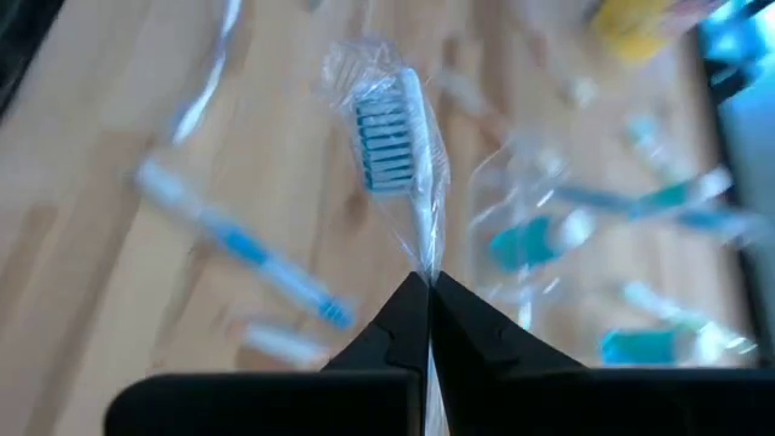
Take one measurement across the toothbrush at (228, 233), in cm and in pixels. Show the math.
Actual span ~ 18.7 cm
Endpoints: (139, 169), (353, 323)
Span in pixels = sqrt((353 - 139)**2 + (323 - 169)**2) = 264 px
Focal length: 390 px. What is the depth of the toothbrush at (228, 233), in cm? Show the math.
Depth = focal length * actual span / span in pixels = 390 * 18.7 / 264 = 27.6 cm
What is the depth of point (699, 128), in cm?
54.0
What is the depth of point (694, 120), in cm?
54.3
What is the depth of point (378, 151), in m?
0.112
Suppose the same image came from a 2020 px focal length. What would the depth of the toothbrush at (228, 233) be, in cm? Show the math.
Depth = focal length * actual span / span in pixels = 2020 * 18.7 / 264 = 143.1 cm
